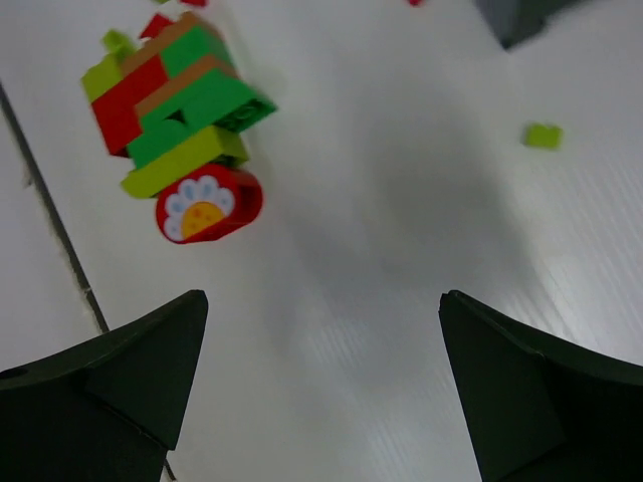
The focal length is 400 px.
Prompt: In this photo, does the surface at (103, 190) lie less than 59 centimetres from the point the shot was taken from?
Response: yes

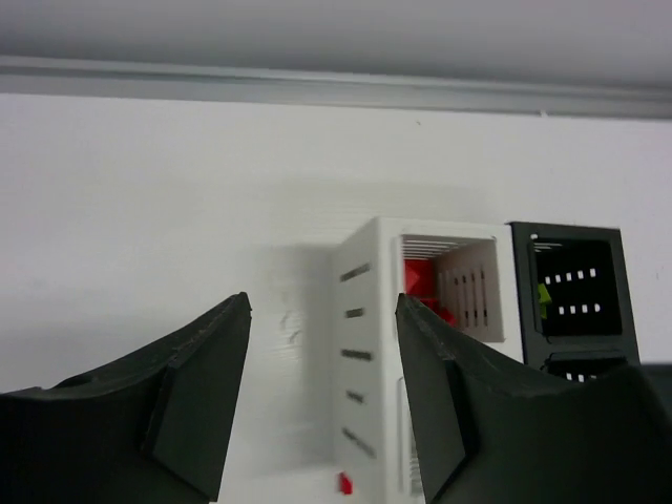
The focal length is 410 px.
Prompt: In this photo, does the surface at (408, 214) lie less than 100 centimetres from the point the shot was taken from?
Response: yes

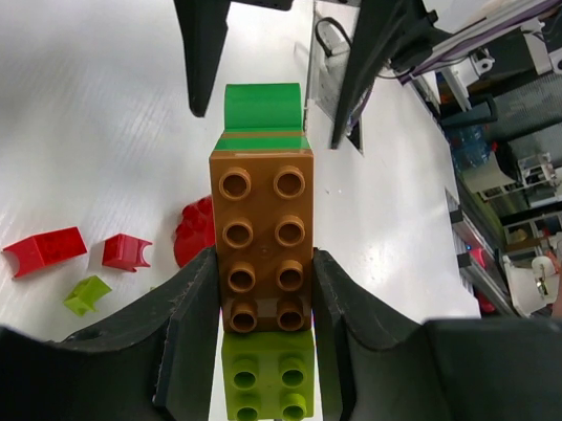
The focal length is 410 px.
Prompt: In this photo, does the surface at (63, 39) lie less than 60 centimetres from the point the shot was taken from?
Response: yes

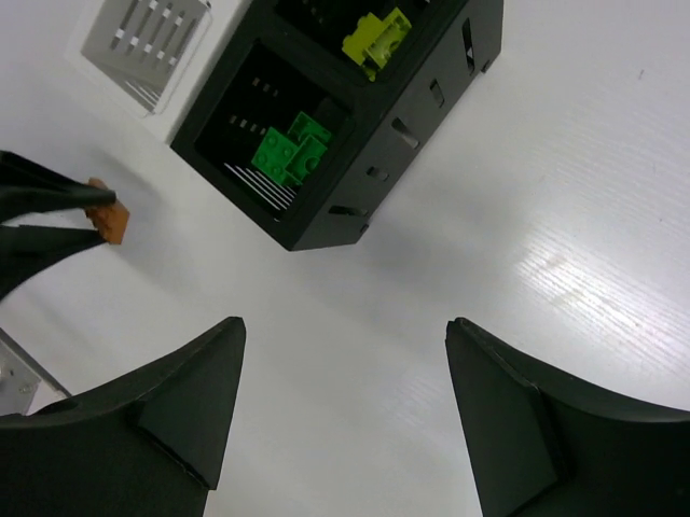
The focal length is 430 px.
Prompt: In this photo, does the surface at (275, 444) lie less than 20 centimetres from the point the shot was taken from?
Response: no

